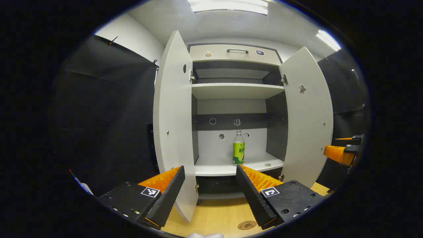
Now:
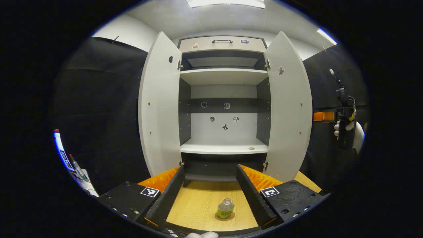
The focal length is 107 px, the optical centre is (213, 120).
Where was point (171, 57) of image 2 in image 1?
[185, 65]
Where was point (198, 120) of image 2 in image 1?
[206, 138]
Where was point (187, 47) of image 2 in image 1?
[198, 55]
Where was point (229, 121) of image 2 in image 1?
[239, 138]
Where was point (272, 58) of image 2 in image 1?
[291, 73]
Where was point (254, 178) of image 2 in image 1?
on the gripper
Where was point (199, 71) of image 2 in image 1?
[215, 85]
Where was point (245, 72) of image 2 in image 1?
[262, 87]
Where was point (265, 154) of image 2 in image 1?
[281, 169]
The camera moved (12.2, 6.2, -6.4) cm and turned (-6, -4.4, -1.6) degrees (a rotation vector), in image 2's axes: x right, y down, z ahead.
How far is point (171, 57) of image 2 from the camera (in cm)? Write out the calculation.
Same point in image 1: (185, 65)
Lens distortion: too large to triangulate
Depth ≈ 38.4 cm
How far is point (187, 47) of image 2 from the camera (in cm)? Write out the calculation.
Same point in image 1: (198, 55)
Lens distortion: too large to triangulate
Depth ≈ 48.0 cm
